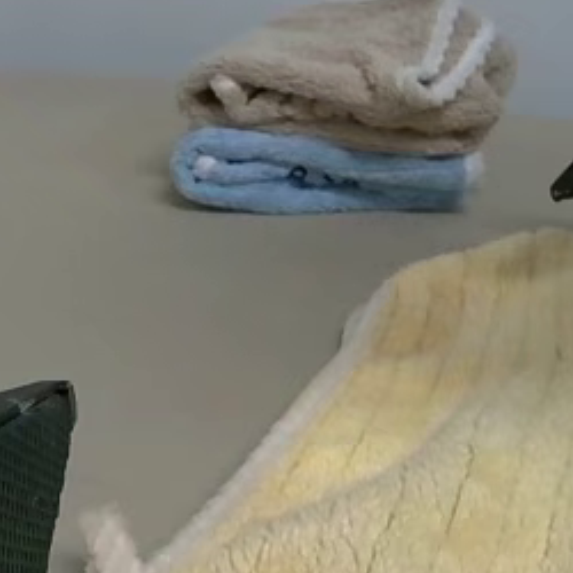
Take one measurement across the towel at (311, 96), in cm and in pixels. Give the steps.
Real size ≈ 16.8 cm
Edge pixels: (196, 123), (511, 50)
Size in the image = √((511 − 196)² + (123 − 50)²) = 323 px
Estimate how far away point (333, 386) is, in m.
0.296
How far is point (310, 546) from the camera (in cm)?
21.0
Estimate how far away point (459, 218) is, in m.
0.480
